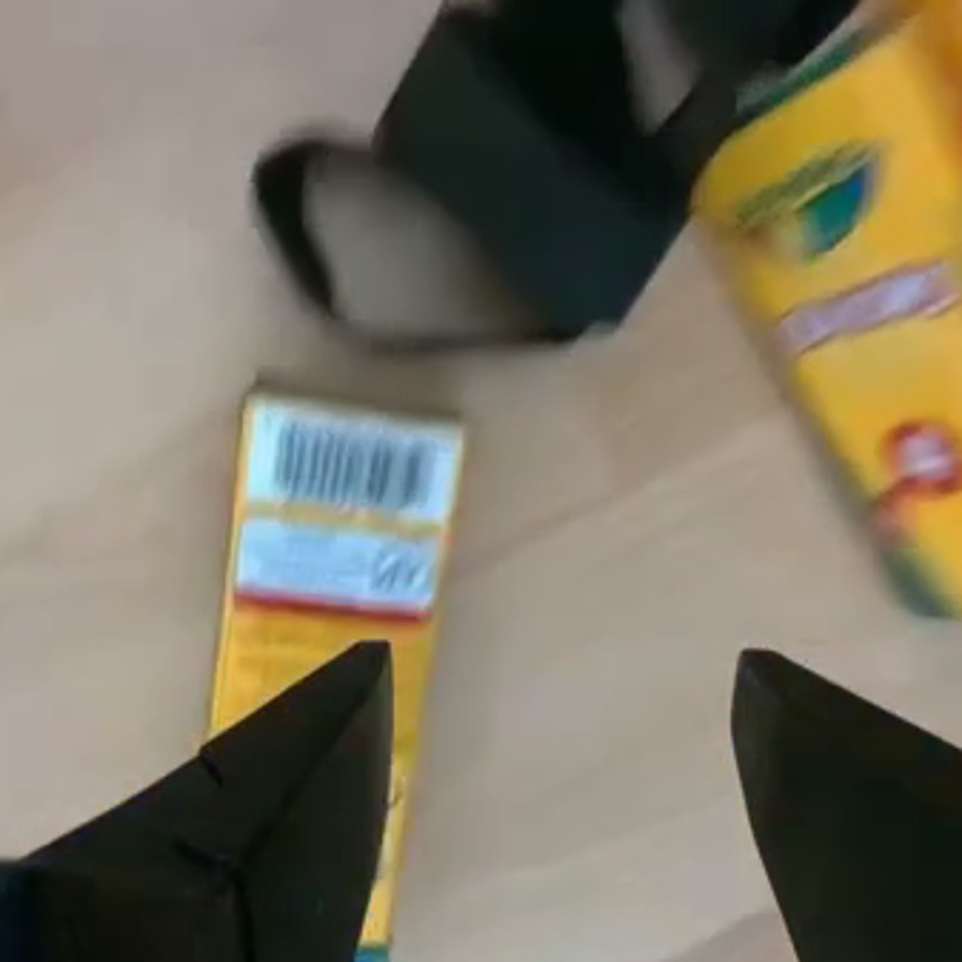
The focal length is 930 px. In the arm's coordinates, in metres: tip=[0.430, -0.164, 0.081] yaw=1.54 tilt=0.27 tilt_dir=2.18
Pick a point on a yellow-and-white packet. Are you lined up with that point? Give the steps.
Yellow-and-white packet: at (335, 555)
Spot straight below the gripper: (448, 560)
Gap right in the image ≈ -0.021 m
Gap up in the image ≈ 0.002 m
Image right, in the arm's axes = (cos(yaw), sin(yaw)) = (cos(1.54), sin(1.54)) = (0.031, 1.000)
Image up, in the arm's axes = (-sin(yaw), cos(yaw)) = (-1.000, 0.031)
Move = gap right × image right + gap up × image up = -0.021 × (0.031, 1.000) + 0.002 × (-1.000, 0.031) = (-0.003, -0.021) m
New position = tip + move = (0.430, -0.164) + (-0.003, -0.021) = (0.427, -0.185) m
Distance to move = √((-0.003)² + (-0.021)²) = 0.021 m
Lined up (within 0.02 m)? 0.021 ≥ 0.02, so no
